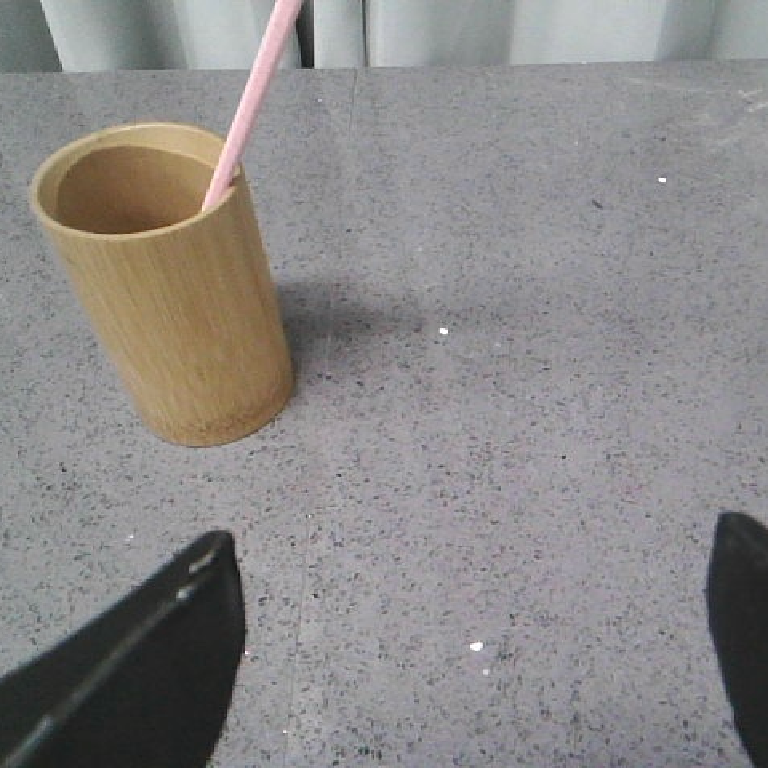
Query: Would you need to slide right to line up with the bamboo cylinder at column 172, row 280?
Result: No.
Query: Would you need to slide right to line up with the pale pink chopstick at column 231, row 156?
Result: No.
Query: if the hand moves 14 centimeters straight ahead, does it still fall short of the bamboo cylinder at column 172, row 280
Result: Yes.
